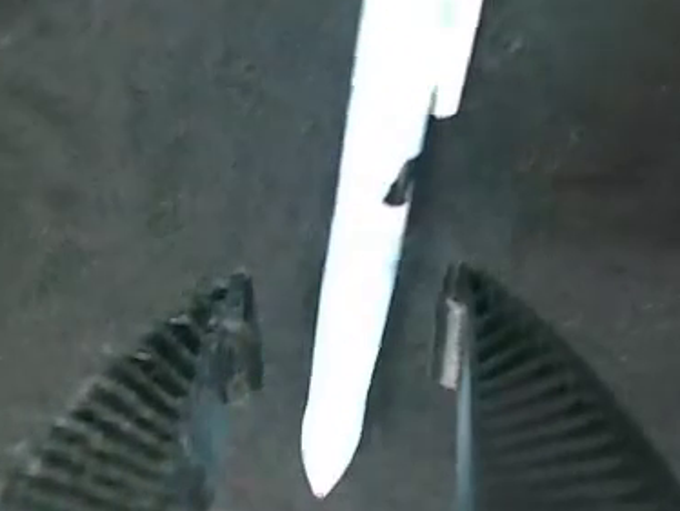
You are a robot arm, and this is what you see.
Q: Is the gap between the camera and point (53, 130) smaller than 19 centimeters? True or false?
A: true
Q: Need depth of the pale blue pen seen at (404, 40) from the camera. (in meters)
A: Around 0.116 meters.
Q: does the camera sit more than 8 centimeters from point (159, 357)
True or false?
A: true
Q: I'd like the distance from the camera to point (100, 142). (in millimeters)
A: About 133 millimeters from the camera.
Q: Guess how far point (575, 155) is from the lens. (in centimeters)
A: It's about 12.9 centimeters away.
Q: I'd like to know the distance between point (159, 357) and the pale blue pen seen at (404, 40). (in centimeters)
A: About 5.6 centimeters.
